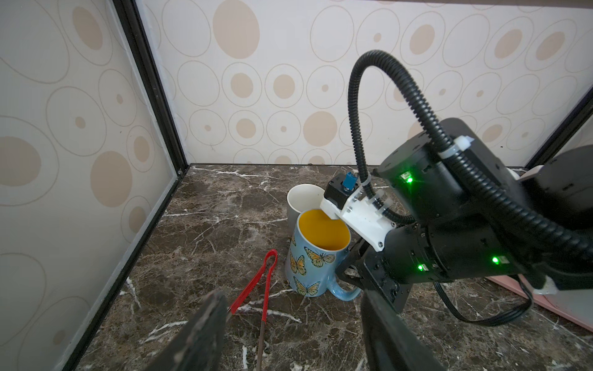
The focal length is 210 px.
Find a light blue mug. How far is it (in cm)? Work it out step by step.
Pixel: (309, 264)
Edges: (309, 210), (324, 291)
Size in the image = √((324 - 309)² + (291 - 210)²) = 82 px
Actual size ≈ 12.4 cm
Depth = focal length · actual size / size in the image = 210 · 12.4 / 82 = 31.8 cm
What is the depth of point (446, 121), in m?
0.167
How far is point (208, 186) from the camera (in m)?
0.563
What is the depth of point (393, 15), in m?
0.478
